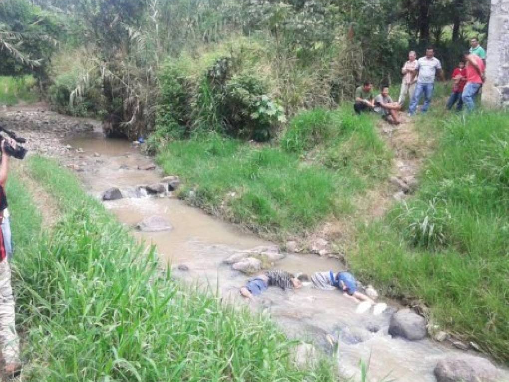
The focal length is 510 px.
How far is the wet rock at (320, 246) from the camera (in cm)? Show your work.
Edges: (319, 237), (319, 255)
Physical size ≈ 28.5 cm
Apparent size = 255 − 237 = 18 px
Depth = focal length × physical size ÷ apparent size = 510 × 28.5 ÷ 18 = 807.5 cm
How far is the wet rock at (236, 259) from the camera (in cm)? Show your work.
Edges: (223, 264), (245, 253)
Physical size ≈ 35.6 cm
Apparent size = √((245 − 223)² + (264 − 253)²) = 25 px
Depth = focal length × physical size ÷ apparent size = 510 × 35.6 ÷ 25 = 726.2 cm
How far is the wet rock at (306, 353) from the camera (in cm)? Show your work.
Edges: (302, 341), (302, 365)
Physical size ≈ 19.7 cm
Apparent size = 365 − 341 = 24 px
Depth = focal length × physical size ÷ apparent size = 510 × 19.7 ÷ 24 = 418.6 cm
